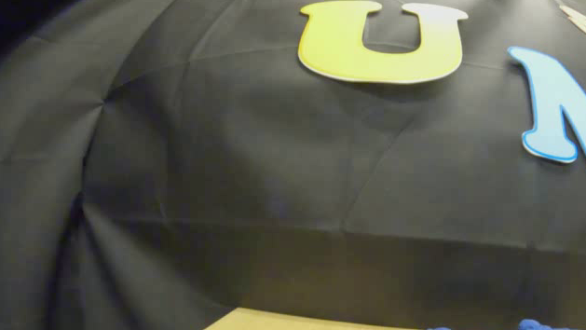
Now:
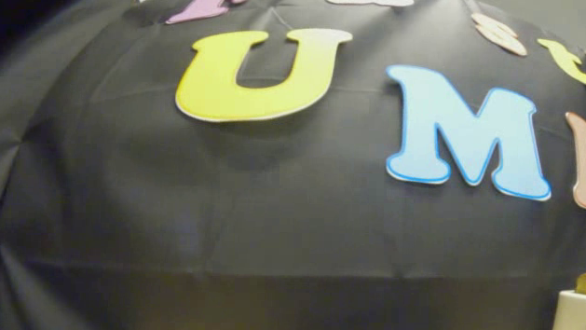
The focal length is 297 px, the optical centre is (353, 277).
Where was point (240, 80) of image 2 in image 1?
[368, 44]
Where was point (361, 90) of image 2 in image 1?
[485, 66]
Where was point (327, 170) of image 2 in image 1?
[467, 138]
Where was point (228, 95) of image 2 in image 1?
[359, 57]
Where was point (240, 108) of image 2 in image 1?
[375, 70]
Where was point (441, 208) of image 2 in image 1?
[568, 186]
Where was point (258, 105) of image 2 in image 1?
[394, 69]
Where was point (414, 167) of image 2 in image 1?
[546, 144]
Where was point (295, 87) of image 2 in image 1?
[428, 56]
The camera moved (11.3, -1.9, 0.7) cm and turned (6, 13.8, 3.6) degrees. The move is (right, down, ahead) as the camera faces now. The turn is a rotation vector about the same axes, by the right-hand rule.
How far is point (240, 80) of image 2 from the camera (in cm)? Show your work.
Same point in image 1: (368, 44)
Lens distortion: too large to triangulate
Depth by eye ≈ 42.3 cm
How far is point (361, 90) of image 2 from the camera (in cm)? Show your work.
Same point in image 1: (485, 66)
Lens distortion: too large to triangulate
Depth by eye ≈ 48.3 cm
